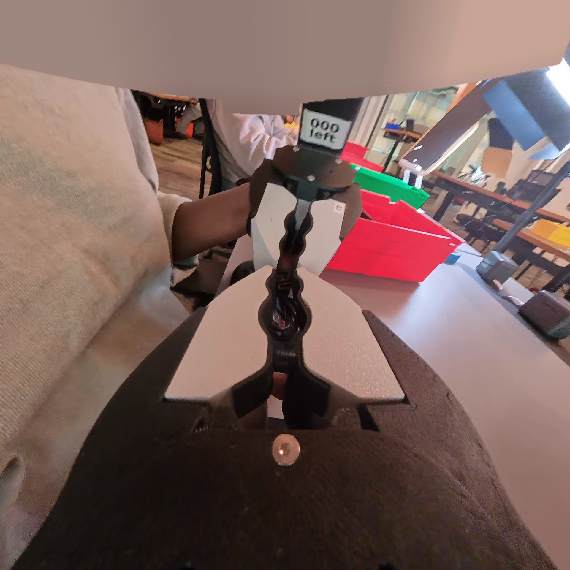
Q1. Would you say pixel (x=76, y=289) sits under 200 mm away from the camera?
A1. yes

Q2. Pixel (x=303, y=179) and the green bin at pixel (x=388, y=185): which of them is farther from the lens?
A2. the green bin at pixel (x=388, y=185)

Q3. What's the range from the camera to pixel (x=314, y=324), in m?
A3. around 0.088 m

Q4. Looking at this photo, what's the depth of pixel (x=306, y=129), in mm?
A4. around 205 mm

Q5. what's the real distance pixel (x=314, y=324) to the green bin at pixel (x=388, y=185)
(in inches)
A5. around 34.3 in

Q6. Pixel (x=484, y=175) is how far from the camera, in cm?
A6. around 254.3 cm

